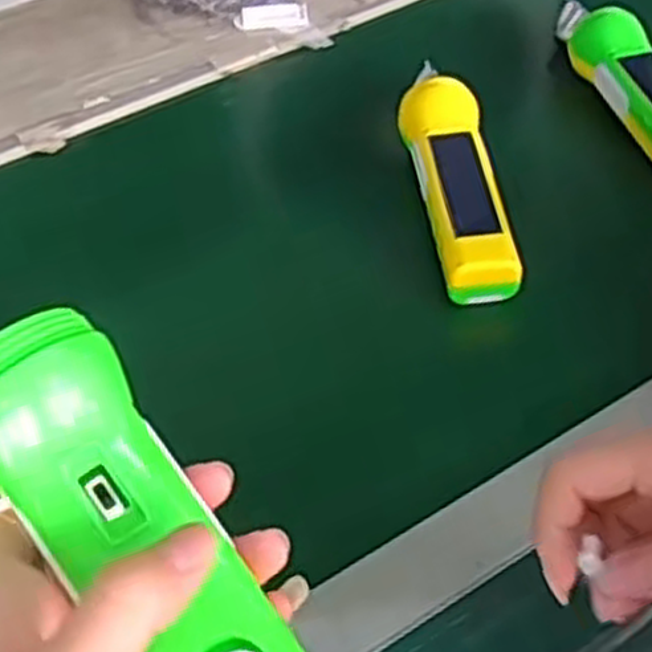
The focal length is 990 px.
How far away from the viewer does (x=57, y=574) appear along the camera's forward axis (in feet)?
0.88

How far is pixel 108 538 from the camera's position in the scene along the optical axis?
0.27 m

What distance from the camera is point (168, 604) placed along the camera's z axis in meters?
0.24

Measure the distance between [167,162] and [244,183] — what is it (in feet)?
0.35

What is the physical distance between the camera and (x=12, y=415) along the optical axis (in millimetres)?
274

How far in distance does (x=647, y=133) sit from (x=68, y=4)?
48.4cm

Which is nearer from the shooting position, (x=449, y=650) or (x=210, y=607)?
(x=210, y=607)

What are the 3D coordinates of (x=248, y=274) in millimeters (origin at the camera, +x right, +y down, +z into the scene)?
(-96, -63, 1226)

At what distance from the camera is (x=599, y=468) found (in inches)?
13.51

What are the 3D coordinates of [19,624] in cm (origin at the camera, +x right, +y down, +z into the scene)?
(-7.8, 7.6, 25.2)

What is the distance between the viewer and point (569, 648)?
0.43m

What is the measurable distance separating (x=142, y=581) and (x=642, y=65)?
0.57 meters

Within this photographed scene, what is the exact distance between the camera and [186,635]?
26.1 centimetres

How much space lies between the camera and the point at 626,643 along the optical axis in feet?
1.41

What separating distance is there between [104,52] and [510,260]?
0.40 m

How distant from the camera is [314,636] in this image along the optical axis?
1.483ft

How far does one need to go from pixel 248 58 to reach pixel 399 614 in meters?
0.47

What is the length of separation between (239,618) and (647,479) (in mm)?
149

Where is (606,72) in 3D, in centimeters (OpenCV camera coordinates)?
(19.3, -17.5, 68.5)
